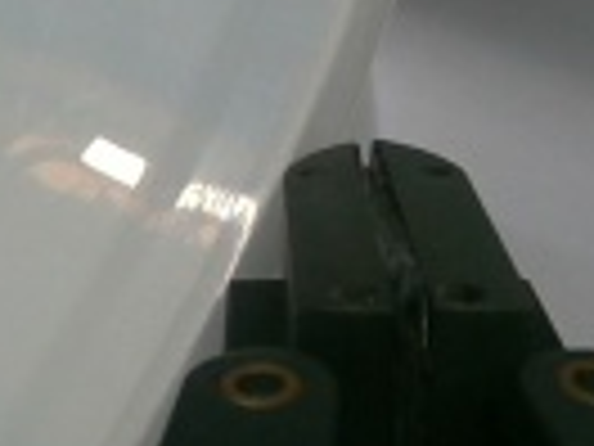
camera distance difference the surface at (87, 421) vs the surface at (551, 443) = 0.091 metres.
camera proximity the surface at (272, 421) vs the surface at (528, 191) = The surface at (272, 421).
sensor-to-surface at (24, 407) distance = 0.162 metres.
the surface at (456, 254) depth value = 0.088 metres.
